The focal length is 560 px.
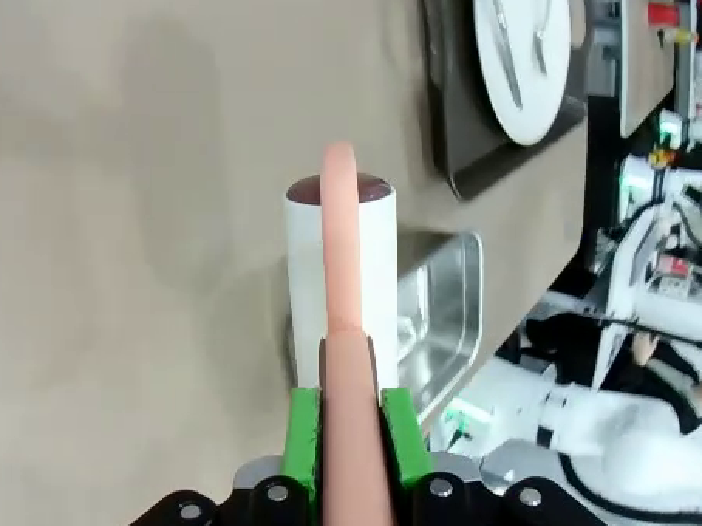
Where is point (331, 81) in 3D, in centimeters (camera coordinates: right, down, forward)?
(-1.2, -11.7, 34.9)

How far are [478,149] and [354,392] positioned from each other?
416 millimetres

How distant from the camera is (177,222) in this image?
0.279m

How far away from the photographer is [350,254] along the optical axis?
0.166 meters

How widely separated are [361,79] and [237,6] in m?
0.117

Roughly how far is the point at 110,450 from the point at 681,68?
3.783 m

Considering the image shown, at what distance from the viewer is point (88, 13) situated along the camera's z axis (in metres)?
0.215

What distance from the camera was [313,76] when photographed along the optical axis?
33.6cm

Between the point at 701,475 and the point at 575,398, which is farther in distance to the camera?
the point at 575,398

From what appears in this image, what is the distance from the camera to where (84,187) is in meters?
0.234

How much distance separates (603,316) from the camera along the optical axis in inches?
73.65

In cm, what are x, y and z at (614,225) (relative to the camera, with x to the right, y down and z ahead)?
(87.0, -12.7, 171.3)

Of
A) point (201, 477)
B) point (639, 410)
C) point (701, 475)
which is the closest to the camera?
point (201, 477)

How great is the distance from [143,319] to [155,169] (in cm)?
7.6

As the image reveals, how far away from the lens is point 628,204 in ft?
5.590

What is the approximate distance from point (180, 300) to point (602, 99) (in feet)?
5.463

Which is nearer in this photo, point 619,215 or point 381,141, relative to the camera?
point 381,141

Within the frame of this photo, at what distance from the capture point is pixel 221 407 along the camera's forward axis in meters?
0.329

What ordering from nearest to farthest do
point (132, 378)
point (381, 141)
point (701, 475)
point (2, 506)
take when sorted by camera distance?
point (2, 506), point (132, 378), point (381, 141), point (701, 475)

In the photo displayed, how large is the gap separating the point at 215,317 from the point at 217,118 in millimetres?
111

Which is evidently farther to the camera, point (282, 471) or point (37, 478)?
point (37, 478)

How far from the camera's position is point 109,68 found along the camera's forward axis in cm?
23.0

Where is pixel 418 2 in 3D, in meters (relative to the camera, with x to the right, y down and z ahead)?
(0.053, -0.204, 0.405)
